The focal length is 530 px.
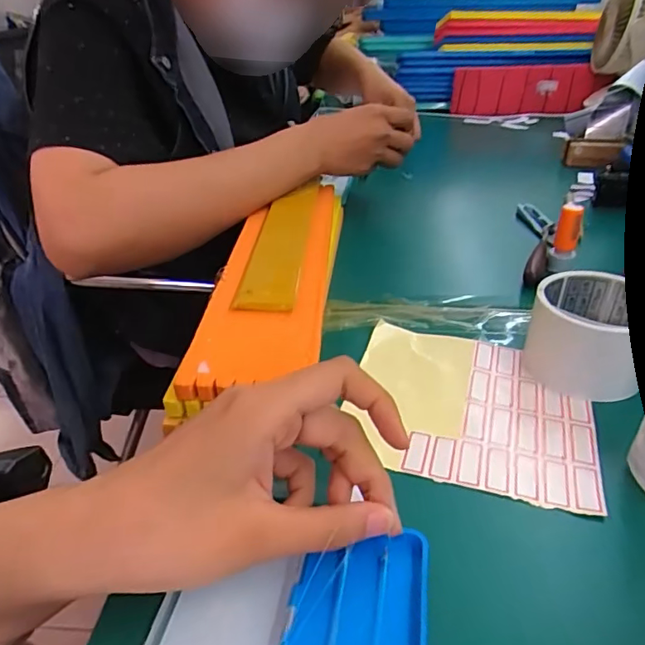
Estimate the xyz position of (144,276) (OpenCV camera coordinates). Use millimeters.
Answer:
(-239, -62, 715)

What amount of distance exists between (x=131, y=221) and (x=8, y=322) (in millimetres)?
424

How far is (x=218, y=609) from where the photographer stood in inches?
8.90

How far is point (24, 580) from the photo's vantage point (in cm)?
20.8

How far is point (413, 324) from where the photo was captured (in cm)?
40.9

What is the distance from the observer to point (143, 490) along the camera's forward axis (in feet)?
0.701

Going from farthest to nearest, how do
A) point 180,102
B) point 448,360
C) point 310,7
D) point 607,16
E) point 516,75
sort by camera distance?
point 516,75 → point 607,16 → point 310,7 → point 180,102 → point 448,360

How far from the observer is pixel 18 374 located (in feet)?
2.605

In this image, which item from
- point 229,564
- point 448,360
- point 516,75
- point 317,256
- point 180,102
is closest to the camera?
point 229,564

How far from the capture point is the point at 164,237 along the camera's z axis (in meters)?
0.446

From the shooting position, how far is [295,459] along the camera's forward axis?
0.873 ft

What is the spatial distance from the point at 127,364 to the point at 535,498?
71.1 cm

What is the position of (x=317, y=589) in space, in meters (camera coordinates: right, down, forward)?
(-0.002, 0.114, 0.226)

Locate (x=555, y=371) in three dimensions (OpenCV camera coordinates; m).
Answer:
(0.156, 0.033, 0.355)

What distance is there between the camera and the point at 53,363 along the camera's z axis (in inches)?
29.65

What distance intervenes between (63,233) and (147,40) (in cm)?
25.3

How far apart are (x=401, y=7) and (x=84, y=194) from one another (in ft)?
3.489

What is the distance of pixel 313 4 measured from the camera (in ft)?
2.230

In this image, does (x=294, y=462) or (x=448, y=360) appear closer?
(x=294, y=462)

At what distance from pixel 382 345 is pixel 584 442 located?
0.478 ft

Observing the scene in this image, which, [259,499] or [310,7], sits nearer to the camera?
[259,499]

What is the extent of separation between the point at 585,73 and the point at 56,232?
94.1 cm

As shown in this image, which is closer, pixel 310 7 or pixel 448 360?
pixel 448 360
